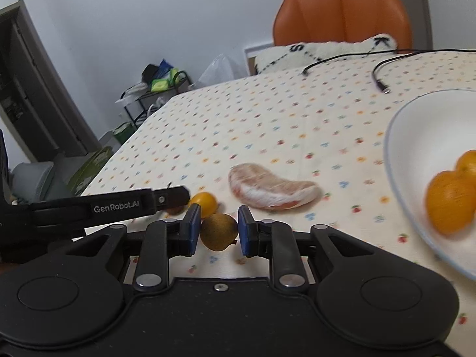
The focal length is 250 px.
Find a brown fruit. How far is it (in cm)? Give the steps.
Location: (218, 231)
Opposite edges: (202, 242), (235, 220)
Size in the image = √((235 - 202)² + (242 - 220)²) = 40 px
Actual size ≈ 2.1 cm
Distance from the camera = focal length · actual size / size in the image = 250 · 2.1 / 40 = 13.1 cm
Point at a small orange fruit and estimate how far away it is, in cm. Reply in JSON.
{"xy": [209, 203], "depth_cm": 21.1}
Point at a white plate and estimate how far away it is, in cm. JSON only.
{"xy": [429, 134], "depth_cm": 16.2}
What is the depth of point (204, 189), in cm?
25.3
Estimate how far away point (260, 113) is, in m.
0.342
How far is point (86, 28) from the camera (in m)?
1.834
